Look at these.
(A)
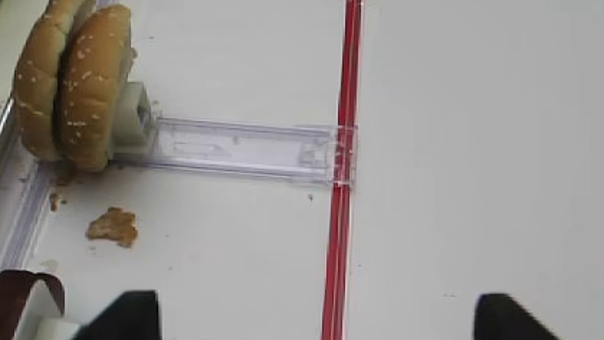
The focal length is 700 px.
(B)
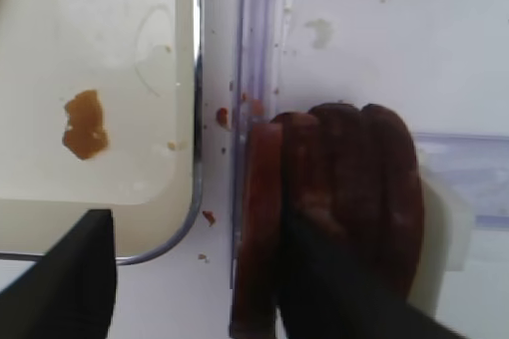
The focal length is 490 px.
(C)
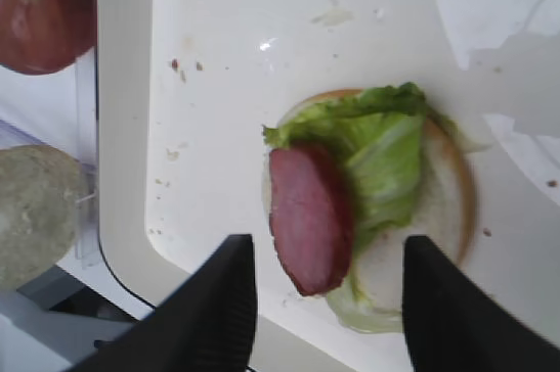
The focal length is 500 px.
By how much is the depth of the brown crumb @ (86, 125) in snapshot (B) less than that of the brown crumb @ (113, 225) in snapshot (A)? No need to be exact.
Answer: 194 mm
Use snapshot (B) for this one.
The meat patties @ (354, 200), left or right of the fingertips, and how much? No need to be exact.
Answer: right 40 mm
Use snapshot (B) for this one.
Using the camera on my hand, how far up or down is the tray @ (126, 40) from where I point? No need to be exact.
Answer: up 30 mm
